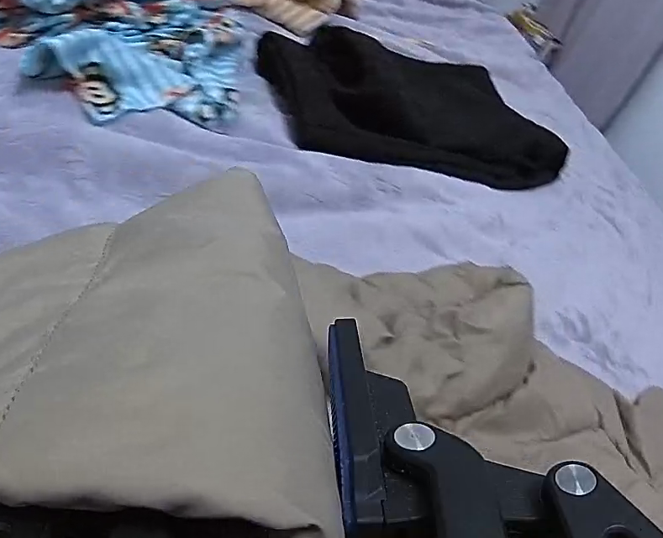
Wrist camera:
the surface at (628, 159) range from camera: 61.8 inches.
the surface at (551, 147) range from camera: 29.3 inches.
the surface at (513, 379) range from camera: 15.7 inches.
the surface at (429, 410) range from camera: 14.1 inches.
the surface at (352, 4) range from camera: 33.6 inches.
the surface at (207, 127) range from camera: 19.8 inches.
